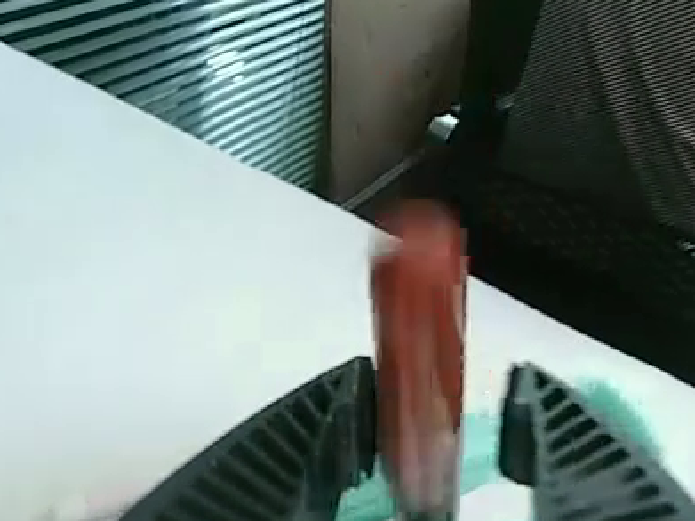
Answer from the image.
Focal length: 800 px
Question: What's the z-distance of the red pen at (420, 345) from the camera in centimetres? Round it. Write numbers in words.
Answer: Thirteen centimetres

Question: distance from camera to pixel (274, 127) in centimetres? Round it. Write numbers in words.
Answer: One hundred thirty-one centimetres

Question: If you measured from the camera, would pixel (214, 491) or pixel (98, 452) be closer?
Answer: Pixel (214, 491)

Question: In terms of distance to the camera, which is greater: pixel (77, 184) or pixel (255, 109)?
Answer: Pixel (255, 109)

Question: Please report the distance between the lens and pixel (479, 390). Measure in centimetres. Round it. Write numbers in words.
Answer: Forty-six centimetres

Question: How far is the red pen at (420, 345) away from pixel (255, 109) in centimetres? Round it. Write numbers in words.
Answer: One hundred sixteen centimetres

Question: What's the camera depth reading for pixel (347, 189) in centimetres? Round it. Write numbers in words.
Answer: One hundred thirty-seven centimetres

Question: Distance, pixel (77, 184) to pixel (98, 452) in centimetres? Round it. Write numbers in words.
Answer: Twenty-three centimetres

